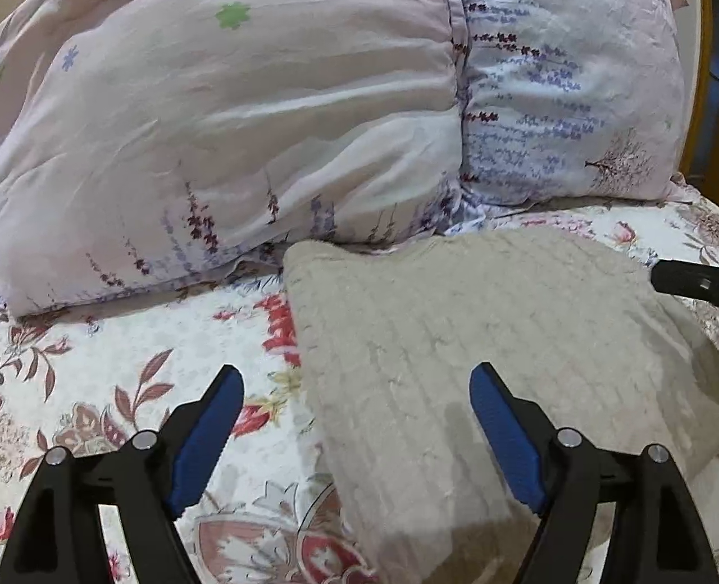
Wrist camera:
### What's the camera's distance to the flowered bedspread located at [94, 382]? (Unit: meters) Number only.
0.205

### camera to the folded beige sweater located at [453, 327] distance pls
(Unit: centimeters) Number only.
17.1

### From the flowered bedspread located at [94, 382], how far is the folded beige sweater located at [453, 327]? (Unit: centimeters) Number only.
26.2

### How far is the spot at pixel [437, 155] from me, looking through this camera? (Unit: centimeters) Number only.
27.0

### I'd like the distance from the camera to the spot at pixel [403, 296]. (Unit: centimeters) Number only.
19.9

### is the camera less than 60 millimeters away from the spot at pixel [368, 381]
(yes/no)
no

